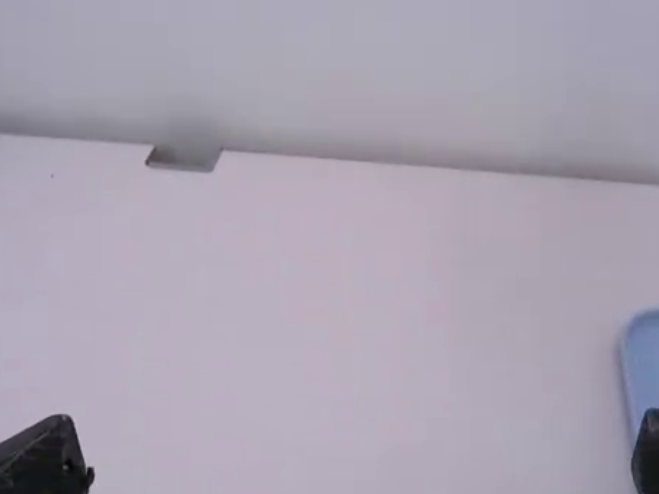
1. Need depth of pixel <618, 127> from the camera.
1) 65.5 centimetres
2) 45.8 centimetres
2
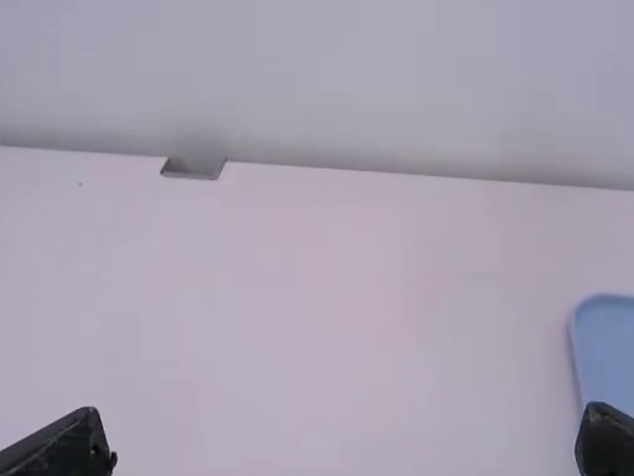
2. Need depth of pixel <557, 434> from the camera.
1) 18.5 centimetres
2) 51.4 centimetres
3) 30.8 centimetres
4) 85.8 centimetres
3
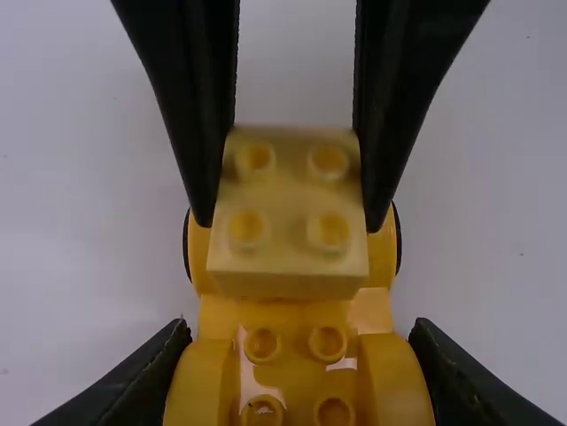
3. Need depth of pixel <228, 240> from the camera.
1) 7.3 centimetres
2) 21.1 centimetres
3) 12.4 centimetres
1
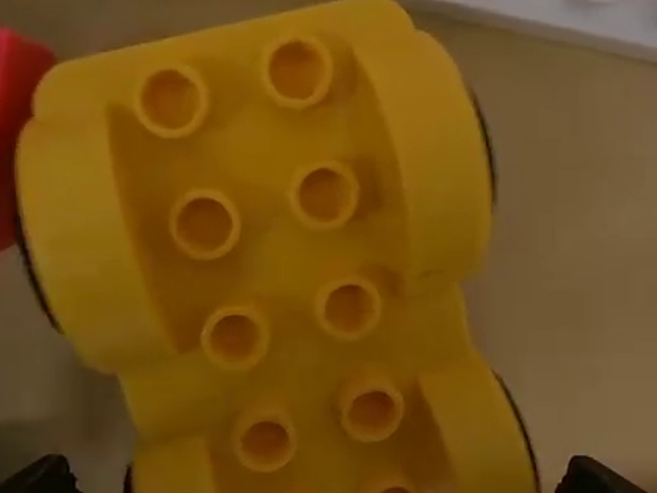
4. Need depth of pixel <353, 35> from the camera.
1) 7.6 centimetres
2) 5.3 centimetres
1
